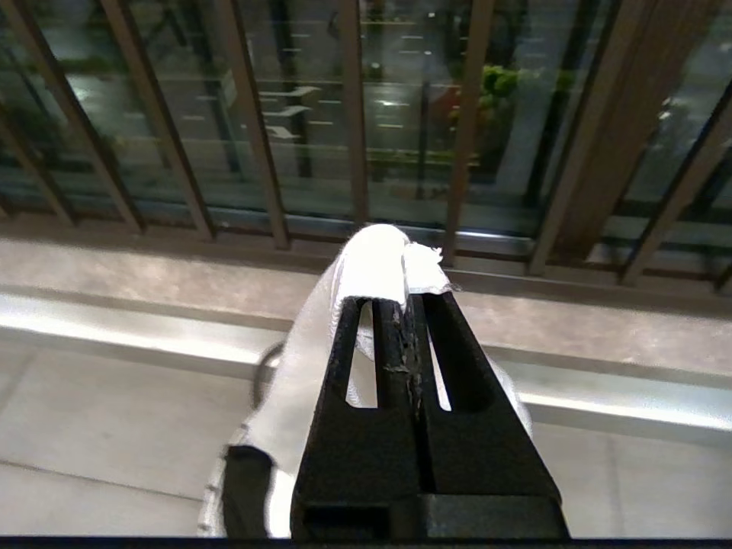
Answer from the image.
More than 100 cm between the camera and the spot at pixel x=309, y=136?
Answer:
No
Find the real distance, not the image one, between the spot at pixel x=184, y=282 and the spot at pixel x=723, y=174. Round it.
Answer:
Roughly 76 cm in a straight line.
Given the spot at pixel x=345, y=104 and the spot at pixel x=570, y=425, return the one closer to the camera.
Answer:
The spot at pixel x=345, y=104 is nearer the lens.
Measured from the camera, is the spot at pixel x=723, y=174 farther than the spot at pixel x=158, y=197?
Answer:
No
